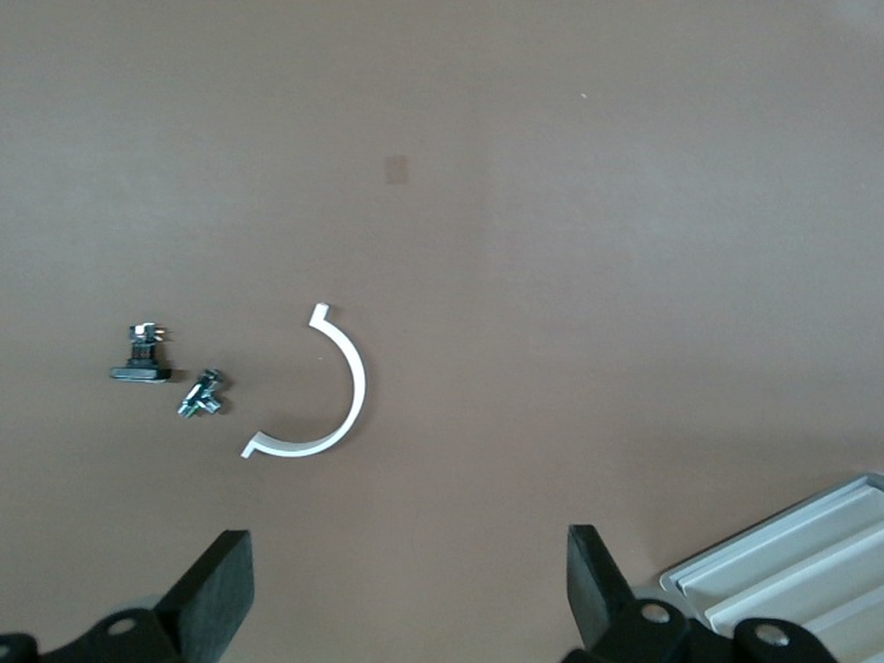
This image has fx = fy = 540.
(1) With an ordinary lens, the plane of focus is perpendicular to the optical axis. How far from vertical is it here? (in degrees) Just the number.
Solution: 83
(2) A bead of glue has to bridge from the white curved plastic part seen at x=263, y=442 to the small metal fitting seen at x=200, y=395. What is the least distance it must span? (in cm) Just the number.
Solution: 4.8
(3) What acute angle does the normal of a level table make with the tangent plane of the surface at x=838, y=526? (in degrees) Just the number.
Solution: 70
